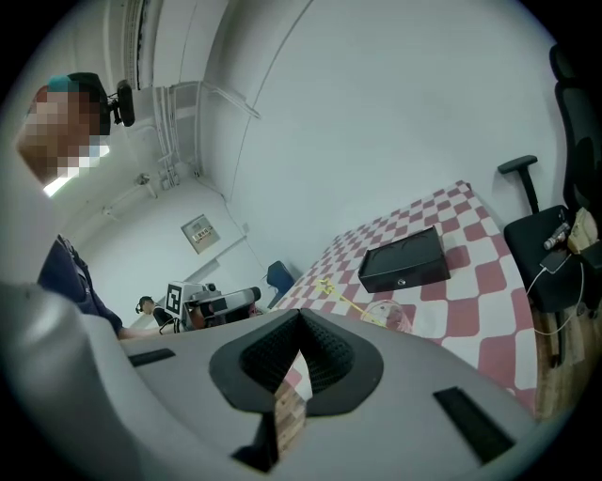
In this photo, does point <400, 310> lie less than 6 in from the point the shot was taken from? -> No.
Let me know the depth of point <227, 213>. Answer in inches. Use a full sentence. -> Point <227, 213> has a depth from the camera of 95.1 in.
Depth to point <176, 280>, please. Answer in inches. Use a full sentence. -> Seen from the camera, point <176, 280> lies at a depth of 67.4 in.
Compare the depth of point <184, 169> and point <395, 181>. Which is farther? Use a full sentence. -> Ranking point <184, 169> and point <395, 181> by depth, the farther comes out as point <184, 169>.
